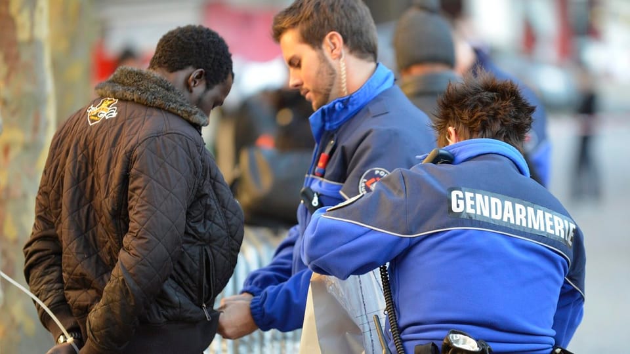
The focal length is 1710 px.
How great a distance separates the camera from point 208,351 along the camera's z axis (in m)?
9.51

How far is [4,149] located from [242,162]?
273 cm

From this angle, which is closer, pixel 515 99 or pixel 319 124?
pixel 515 99

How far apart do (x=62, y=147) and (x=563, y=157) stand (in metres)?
29.2

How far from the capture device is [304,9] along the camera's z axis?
6773mm

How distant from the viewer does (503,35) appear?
4728 cm

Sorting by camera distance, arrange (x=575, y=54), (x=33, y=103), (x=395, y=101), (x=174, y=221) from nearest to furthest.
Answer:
(x=174, y=221), (x=395, y=101), (x=33, y=103), (x=575, y=54)

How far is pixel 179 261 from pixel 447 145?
3.19 feet

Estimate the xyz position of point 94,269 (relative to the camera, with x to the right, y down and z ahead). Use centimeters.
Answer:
(-73, 31, 566)

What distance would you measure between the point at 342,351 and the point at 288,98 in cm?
1044

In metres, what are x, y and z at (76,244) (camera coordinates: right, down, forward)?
(-0.79, 0.22, 5.66)

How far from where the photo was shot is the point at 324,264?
517 cm

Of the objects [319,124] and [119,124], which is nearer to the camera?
[119,124]

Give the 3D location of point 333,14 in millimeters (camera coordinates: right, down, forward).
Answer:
(73, -639, 6707)

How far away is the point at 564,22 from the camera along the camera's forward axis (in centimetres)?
4916

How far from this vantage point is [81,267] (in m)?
5.66

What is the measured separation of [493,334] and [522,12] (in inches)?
1746

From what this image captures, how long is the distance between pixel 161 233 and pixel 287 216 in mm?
5836

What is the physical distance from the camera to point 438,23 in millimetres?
10367

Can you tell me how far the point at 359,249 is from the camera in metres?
5.01

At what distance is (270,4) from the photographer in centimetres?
3912

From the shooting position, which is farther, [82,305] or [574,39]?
[574,39]

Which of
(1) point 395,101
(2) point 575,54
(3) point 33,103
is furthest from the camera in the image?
(2) point 575,54
